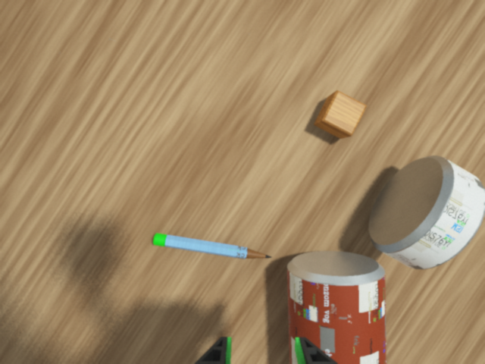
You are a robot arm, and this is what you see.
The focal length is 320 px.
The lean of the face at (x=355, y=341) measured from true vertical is 87 deg.
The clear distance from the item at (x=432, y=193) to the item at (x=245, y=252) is 85mm.
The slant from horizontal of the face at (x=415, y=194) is 90 deg.
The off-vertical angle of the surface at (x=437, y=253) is 53 deg.
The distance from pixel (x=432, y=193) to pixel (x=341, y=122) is 85mm.
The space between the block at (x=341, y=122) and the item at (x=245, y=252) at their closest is 122mm.
